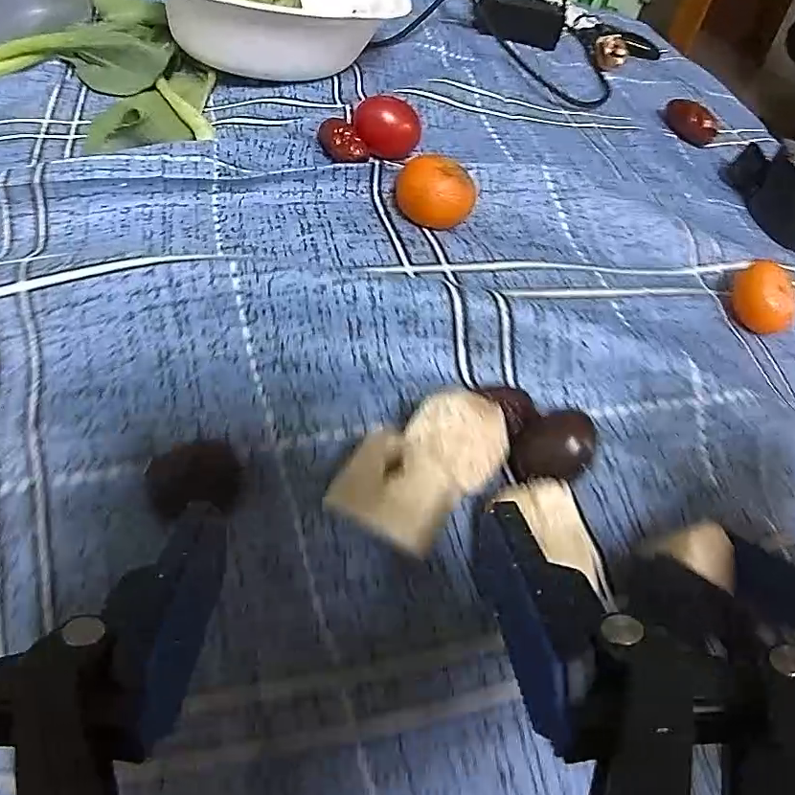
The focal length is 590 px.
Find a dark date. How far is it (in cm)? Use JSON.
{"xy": [193, 473], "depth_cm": 14.5}
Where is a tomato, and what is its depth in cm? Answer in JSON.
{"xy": [387, 126], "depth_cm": 24.8}
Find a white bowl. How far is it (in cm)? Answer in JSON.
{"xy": [275, 13], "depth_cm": 23.6}
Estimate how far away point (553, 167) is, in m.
0.267
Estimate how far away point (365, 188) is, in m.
0.244
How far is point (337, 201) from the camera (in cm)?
23.9
